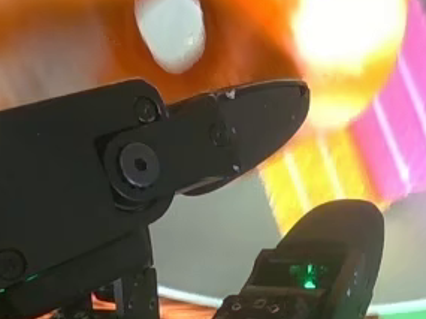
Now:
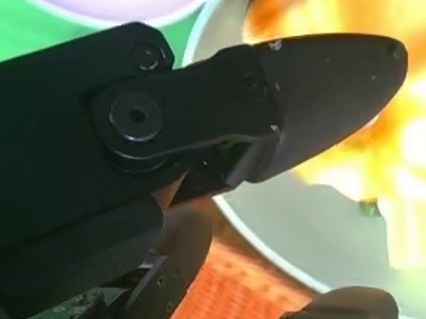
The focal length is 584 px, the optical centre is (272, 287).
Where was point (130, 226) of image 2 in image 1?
on the gripper
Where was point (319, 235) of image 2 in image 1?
[174, 227]
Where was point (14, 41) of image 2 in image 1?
out of view
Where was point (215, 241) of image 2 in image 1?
hidden
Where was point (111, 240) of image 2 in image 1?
on the gripper
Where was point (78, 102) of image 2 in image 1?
on the gripper
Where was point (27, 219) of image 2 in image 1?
on the gripper
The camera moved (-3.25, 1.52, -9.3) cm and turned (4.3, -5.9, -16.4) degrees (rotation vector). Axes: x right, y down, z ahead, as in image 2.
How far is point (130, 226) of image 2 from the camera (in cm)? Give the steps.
In image 1: it moves with the camera, so can't triangulate
Depth by eye ≈ 7.7 cm
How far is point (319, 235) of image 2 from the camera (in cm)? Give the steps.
In image 1: (174, 227)
Lens distortion: small
With the camera's turn undone = (174, 227) rotated by (-4.3, 5.9, 16.4) degrees = (249, 255)
Parallax in x = 249 − 319 = -70 px
Pixels from centre = 249 − 272 = -23 px
Depth = (focal length × move right − pixels from centre × move ahead) ÷ parallax = (584 × (-3.25) − (-23) × (-9.3)) ÷ (-70) = (-1898 − 213.9) ÷ (-70) = -2111.9 ÷ (-70) = 30.2 cm
